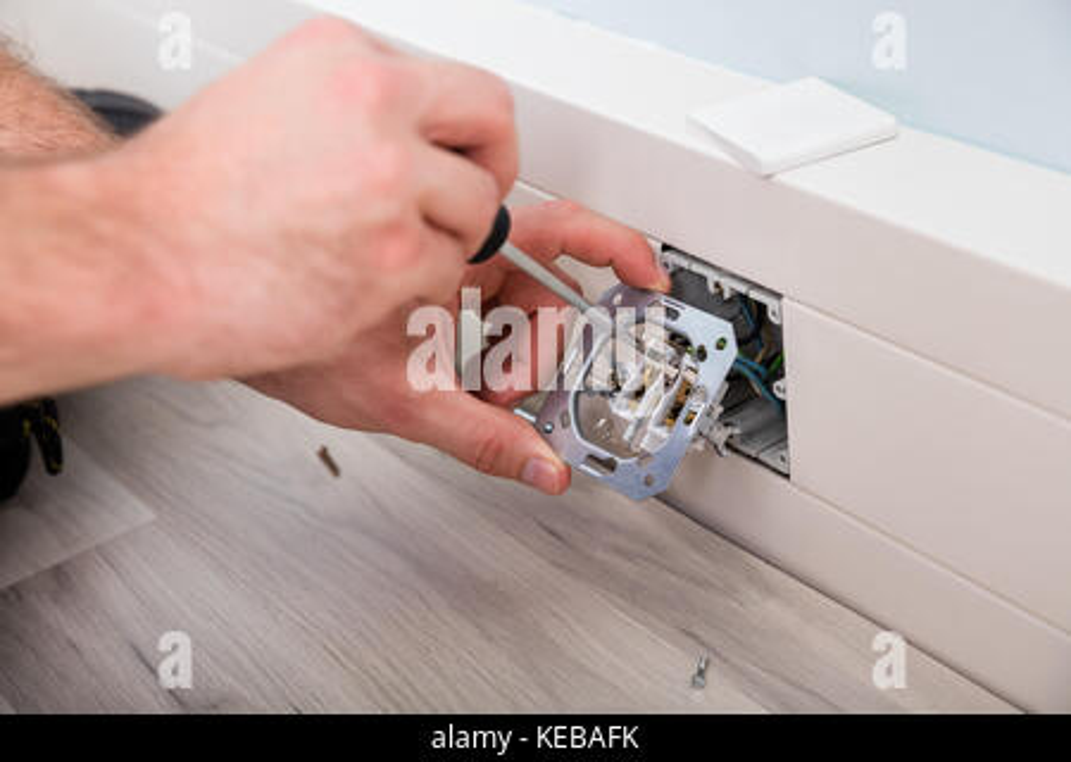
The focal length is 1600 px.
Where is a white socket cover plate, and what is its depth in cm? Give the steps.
Location: (793, 125)
Endpoints: (696, 122), (896, 120)
Size in pixels = √((896 − 696)² + (122 − 120)²) = 200 px
Actual size ≈ 7.7 cm
Distance = focal length × actual size / size in pixels = 1600 × 7.7 / 200 = 61.6 cm
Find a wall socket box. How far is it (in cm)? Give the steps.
Location: (753, 365)
Endpoints: (708, 263), (784, 475)
Size in pixels = √((784 − 708)² + (475 − 263)²) = 225 px
Actual size ≈ 9.5 cm
Distance = focal length × actual size / size in pixels = 1600 × 9.5 / 225 = 67.6 cm
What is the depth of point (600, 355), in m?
0.675
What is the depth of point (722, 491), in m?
0.699
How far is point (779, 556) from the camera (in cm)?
69.1
